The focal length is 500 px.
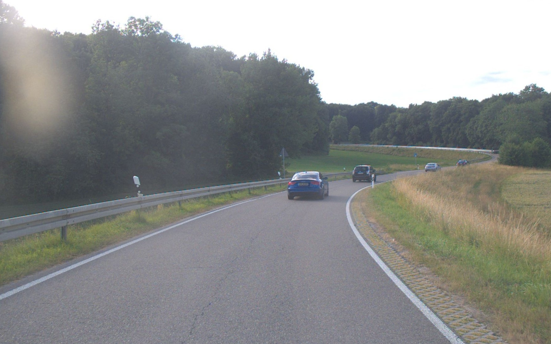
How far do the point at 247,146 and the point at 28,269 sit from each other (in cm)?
7146

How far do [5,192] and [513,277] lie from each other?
2522 inches

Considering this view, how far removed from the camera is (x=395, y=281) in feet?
23.4

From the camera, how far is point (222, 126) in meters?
74.5

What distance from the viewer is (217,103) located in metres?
73.2

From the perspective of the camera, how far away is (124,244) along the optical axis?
10495 millimetres

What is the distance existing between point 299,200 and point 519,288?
18302mm

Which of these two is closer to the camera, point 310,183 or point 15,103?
point 310,183

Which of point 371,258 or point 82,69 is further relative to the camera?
point 82,69

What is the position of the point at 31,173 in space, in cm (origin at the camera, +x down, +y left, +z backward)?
(20, 2929, -6118)

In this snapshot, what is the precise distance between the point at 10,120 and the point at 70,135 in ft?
22.3

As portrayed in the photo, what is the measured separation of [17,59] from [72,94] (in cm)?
1202

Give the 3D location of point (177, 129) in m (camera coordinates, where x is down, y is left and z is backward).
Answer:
(-5.56, 13.42, -69.78)

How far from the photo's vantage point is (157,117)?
7325 cm

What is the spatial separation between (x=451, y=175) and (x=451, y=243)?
62.8 m

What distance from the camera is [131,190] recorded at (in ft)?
227

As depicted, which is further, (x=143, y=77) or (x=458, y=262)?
(x=143, y=77)

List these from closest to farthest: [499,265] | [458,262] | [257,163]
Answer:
[499,265] → [458,262] → [257,163]

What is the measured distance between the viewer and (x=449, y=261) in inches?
345

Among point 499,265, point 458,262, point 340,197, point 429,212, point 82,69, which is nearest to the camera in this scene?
point 499,265

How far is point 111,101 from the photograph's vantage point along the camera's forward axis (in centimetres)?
6622

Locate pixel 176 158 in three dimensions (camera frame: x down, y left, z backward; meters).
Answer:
(-1.84, 14.28, -72.87)

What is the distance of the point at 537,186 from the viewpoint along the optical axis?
60938mm
